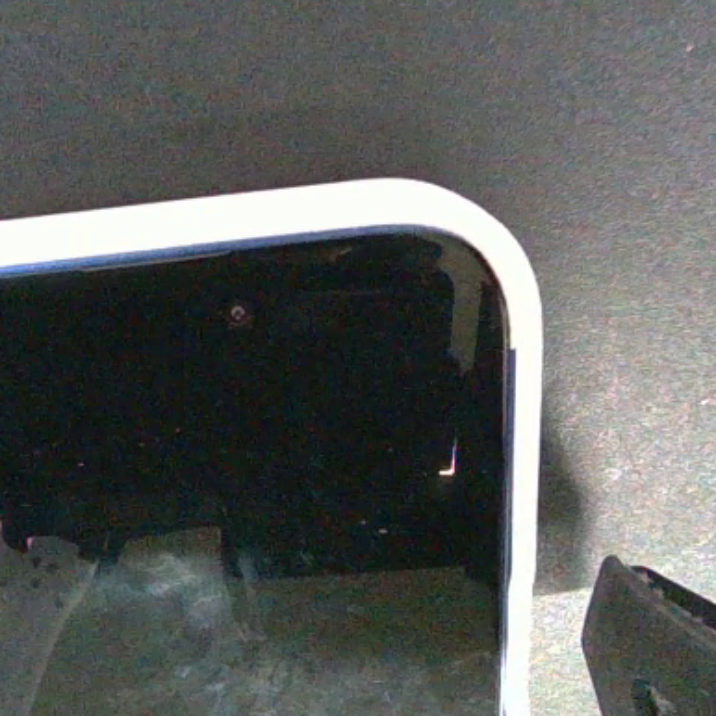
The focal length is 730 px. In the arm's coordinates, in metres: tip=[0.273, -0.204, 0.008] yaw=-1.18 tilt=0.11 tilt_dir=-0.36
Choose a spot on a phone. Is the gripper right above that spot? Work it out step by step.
Phone: pixel (180, 468)
Where the gripper would land: (255, 604)
Offset right in the picture ≈ -0.008 m
Offset up in the picture ≈ 0.024 m
Picture right, in the arm's axes = (cos(yaw), sin(yaw)) = (cos(-1.18), sin(-1.18)) = (0.381, -0.925)
Picture up, in the arm's axes = (-sin(yaw), cos(yaw)) = (0.925, 0.381)
Move = offset right × picture right + offset up × picture up = -0.008 × (0.381, -0.925) + 0.024 × (0.925, 0.381) = (0.019, 0.017) m
Goal = tip + move = (0.273, -0.204) + (0.019, 0.017) = (0.292, -0.187) m
Length of the move = √(0.019² + 0.017²) = 0.025 m
Lined up (within 0.02 m)? 0.025 ≥ 0.02, so no
